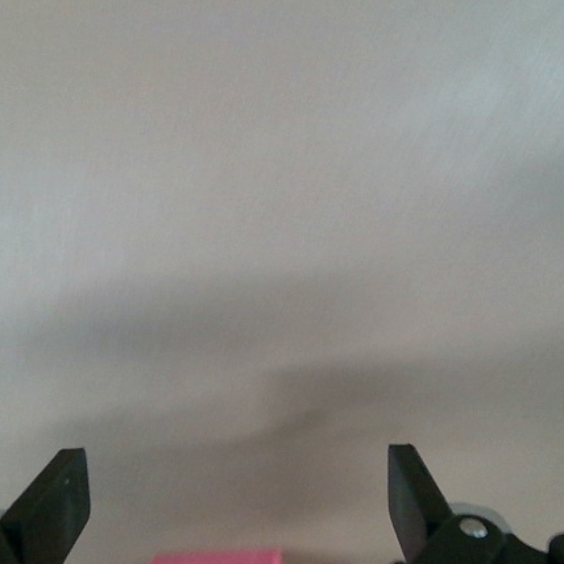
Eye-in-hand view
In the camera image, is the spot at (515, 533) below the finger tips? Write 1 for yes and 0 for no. 1
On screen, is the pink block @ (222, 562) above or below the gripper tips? below
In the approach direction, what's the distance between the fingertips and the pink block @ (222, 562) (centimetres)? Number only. 5.2
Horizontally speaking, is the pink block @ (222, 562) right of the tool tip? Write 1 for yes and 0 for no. 0
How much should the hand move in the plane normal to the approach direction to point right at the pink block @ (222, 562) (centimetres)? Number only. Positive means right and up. (-1.1, -7.7)
